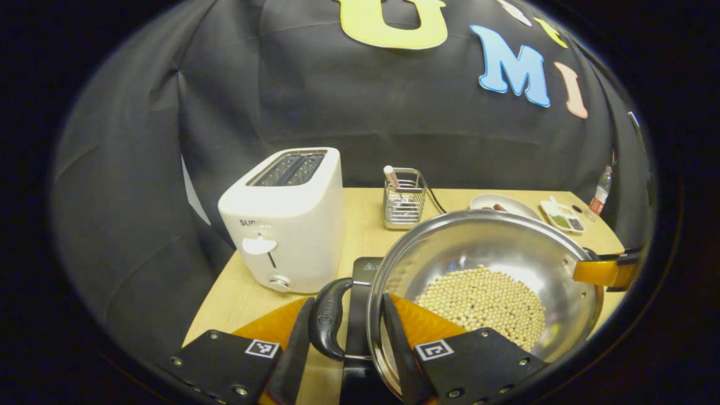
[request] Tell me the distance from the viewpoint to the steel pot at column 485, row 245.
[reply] 222 mm
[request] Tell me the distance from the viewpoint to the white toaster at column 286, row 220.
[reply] 182 mm
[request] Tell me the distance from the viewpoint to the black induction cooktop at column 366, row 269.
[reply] 259 mm
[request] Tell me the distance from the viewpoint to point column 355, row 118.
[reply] 506 mm
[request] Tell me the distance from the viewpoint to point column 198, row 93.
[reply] 396 mm
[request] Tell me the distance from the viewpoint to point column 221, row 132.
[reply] 485 mm
